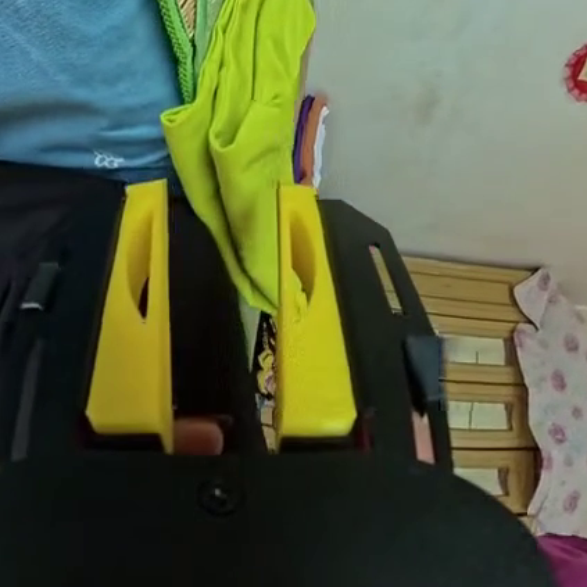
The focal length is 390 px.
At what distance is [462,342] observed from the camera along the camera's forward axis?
2.969 m

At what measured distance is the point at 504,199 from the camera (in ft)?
7.795

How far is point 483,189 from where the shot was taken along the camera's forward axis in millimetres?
2326

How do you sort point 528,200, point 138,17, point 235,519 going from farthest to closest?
point 528,200, point 138,17, point 235,519

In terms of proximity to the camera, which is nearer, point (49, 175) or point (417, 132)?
point (49, 175)

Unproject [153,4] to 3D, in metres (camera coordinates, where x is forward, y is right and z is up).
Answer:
(0.176, -0.079, 0.169)

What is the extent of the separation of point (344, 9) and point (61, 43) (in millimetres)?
1648

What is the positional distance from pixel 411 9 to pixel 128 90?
1635 mm

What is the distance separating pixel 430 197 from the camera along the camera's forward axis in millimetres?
2497

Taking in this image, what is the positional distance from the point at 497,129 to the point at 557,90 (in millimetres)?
396

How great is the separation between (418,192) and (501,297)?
1240mm

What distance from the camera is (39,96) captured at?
20.9 cm

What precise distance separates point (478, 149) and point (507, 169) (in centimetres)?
27.9

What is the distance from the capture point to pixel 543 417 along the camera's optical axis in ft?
8.437

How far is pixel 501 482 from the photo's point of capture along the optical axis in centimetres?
258.8

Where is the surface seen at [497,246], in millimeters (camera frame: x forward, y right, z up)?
(2896, 1623, 296)

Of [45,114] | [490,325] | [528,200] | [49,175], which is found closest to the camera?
[45,114]

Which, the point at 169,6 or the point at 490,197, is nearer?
the point at 169,6

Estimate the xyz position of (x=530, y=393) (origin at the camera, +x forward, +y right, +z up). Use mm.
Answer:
(2650, 1760, -810)

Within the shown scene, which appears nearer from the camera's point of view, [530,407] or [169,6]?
[169,6]

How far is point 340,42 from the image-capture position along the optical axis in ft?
5.061

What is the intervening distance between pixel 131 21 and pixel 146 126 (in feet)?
0.311

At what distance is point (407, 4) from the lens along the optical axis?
130.9cm
